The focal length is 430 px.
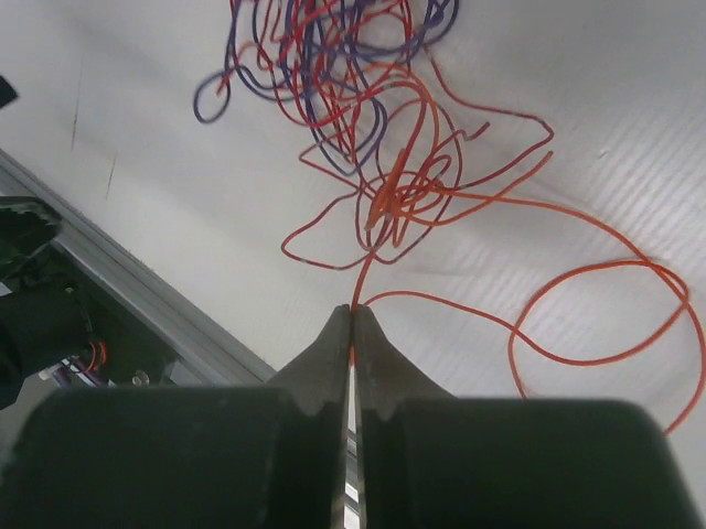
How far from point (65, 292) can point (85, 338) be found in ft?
0.13

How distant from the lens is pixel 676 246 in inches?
6.84

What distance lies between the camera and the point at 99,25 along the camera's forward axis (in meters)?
0.26

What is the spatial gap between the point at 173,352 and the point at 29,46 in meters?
0.23

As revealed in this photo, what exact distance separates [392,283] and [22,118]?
1.017ft

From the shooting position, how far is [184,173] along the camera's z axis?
27.0cm

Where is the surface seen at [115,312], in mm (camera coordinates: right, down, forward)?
(-184, 33, 329)

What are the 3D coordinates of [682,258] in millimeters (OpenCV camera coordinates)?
(134, -5, 174)

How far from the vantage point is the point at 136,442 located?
0.102 ft

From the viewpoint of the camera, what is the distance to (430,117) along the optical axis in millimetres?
198

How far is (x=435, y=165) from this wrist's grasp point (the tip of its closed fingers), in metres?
0.10

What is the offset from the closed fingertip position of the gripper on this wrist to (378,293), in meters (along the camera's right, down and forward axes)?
(0.015, -0.005, 0.088)

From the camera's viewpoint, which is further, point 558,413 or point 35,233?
point 35,233

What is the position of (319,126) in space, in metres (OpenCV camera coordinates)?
(-0.018, -0.074, 0.222)

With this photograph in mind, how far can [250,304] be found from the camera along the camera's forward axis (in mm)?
280

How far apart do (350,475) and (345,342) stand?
32 millimetres

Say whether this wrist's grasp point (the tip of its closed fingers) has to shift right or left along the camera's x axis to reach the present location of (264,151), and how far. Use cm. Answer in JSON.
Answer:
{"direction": "left", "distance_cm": 4.9}

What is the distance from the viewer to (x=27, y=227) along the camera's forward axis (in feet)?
0.38

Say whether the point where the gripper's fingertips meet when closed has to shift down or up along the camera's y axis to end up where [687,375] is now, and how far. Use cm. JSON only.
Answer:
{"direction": "down", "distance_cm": 2.8}

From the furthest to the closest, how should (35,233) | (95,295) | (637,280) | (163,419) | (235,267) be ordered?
(95,295) > (235,267) > (637,280) > (35,233) > (163,419)

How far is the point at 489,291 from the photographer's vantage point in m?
0.21

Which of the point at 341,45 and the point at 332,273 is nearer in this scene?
the point at 341,45

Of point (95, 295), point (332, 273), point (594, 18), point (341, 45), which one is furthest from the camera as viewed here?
point (95, 295)

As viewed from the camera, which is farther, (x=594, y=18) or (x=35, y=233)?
(x=594, y=18)

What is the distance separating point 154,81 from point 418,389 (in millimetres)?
261

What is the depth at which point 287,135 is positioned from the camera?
0.759ft

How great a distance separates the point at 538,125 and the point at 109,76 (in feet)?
0.85
